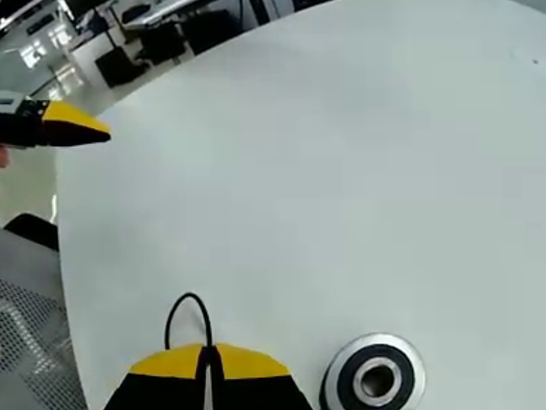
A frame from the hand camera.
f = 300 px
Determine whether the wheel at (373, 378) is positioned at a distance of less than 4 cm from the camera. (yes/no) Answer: no
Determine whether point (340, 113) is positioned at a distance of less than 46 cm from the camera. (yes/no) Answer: yes
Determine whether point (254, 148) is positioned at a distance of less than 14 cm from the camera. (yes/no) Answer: no
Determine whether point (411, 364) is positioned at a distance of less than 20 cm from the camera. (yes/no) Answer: yes
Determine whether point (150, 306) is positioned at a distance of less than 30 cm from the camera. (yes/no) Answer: yes
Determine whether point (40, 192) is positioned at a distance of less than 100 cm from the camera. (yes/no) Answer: no
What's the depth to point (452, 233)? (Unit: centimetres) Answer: 15.1
